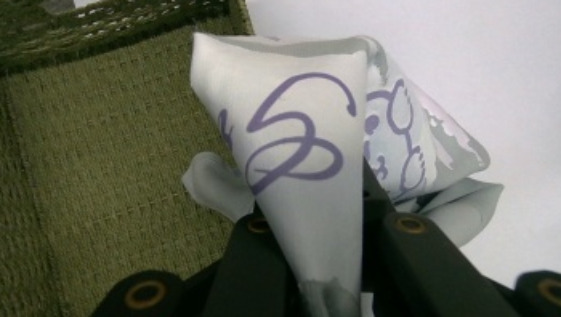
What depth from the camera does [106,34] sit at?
0.34 meters

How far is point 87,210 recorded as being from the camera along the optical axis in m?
0.36

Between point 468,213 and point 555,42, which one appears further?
point 555,42

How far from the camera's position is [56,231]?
13.94 inches

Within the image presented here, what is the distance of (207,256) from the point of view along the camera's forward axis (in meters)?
0.36

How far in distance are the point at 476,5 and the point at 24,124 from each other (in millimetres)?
533

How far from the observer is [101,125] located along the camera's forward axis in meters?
0.36

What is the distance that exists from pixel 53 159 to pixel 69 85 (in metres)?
0.08

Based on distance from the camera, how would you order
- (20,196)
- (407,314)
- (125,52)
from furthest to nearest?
(125,52), (20,196), (407,314)

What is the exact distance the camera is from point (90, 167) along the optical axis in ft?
1.19

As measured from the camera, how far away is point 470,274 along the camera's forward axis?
6.0 cm

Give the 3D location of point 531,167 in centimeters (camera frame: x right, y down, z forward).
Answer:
(29.8, 1.0, 41.1)

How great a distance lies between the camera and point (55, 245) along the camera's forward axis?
1.158 feet

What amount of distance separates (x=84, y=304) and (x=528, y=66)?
1.869 feet

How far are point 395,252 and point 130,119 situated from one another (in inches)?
13.98

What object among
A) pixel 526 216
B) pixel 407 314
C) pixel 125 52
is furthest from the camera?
pixel 526 216

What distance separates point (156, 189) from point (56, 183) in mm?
102

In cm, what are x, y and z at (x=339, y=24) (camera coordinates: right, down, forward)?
(6.8, -15.7, 40.2)

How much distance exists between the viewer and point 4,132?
336mm

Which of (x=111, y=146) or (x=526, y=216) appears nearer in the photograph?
(x=111, y=146)

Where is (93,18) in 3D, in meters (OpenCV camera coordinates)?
(-0.177, -0.133, 0.325)

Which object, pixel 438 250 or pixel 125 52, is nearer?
pixel 438 250
